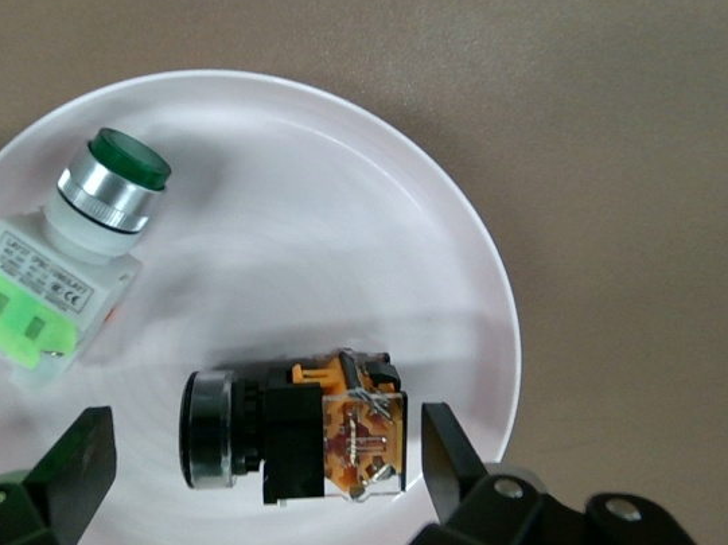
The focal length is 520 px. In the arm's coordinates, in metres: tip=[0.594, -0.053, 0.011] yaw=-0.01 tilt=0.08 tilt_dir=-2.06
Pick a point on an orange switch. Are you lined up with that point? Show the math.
Orange switch: at (295, 427)
Going straight down, the gripper lands at: (267, 413)
Error right in the image ≈ 0.010 m
Error up in the image ≈ 0.002 m
Image right, in the arm's axes = (cos(yaw), sin(yaw)) = (cos(-0.01), sin(-0.01)) = (1.000, -0.010)
Image up, in the arm's axes = (-sin(yaw), cos(yaw)) = (0.010, 1.000)
Move = error right · image right + error up · image up = 0.010 · (1.000, -0.010) + 0.002 · (0.010, 1.000) = (0.010, 0.002) m
New position = tip + move = (0.594, -0.053) + (0.010, 0.002) = (0.604, -0.051) m
Distance to move = √(0.010² + 0.002²) = 0.010 m
Lined up (within 0.02 m)? 0.010 < 0.02, so yes
